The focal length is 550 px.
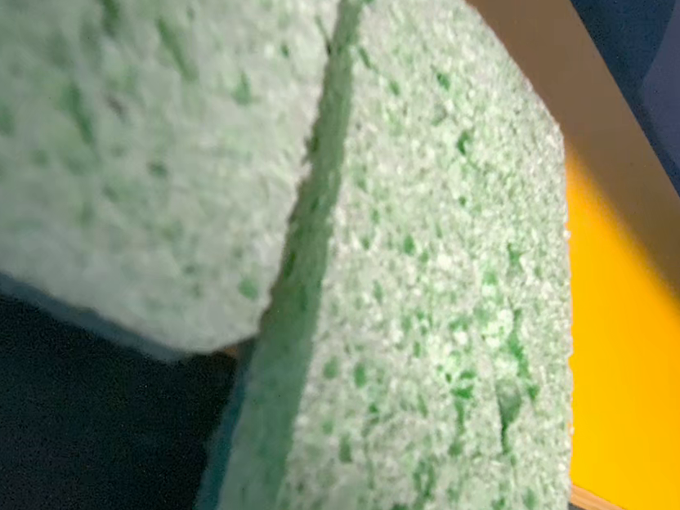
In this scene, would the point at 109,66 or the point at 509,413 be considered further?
the point at 509,413

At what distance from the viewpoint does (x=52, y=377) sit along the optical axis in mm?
77

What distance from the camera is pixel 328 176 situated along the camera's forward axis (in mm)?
75

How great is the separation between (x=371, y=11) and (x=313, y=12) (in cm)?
1.3

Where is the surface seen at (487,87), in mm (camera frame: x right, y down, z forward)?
(29, -30, 110)

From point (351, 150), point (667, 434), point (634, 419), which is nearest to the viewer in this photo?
point (351, 150)

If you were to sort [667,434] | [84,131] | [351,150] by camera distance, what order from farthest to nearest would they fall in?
[667,434] → [351,150] → [84,131]

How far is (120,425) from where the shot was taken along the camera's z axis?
81 millimetres

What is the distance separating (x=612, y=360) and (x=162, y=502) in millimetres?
170

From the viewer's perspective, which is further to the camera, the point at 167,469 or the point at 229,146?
the point at 167,469

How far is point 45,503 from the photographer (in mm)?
72

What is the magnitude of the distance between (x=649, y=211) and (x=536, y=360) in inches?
8.26

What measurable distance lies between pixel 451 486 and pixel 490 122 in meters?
0.07

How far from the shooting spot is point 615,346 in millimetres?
197

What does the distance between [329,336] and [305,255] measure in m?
0.01

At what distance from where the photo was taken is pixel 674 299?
10.57 inches

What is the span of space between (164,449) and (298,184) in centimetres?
4.4

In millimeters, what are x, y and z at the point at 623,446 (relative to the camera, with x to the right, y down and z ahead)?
(102, 65, 182)

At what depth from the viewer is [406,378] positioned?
7.3 cm

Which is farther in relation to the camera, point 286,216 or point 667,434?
point 667,434

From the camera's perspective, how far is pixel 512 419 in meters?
0.09

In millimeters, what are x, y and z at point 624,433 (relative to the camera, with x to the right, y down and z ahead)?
(105, 62, 186)

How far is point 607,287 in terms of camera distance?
20.5cm
